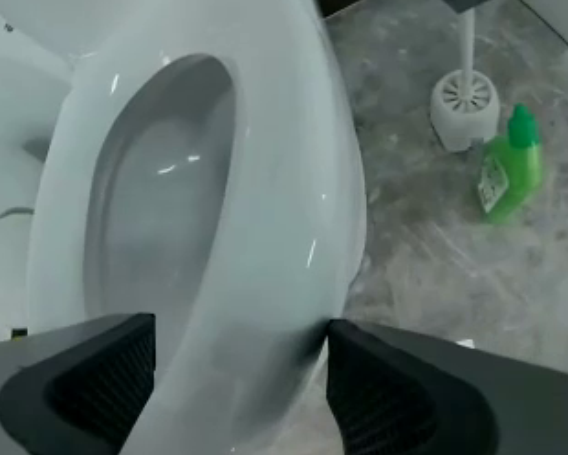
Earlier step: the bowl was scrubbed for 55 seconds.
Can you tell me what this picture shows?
A gripper's two dark jaws reach over a glossy white bathroom fixture, with a white brush in a holder and a green bottle on the grey floor beside it.
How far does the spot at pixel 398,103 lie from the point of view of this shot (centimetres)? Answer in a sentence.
The spot at pixel 398,103 has a depth from the camera of 52.5 cm.
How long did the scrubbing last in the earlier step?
55 seconds
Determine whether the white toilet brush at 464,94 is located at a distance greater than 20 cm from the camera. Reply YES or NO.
YES
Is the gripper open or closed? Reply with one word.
Open
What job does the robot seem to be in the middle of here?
Cleaning a bathroom
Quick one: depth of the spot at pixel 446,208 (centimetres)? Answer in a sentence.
The distance from the camera to the spot at pixel 446,208 is 45.5 cm.
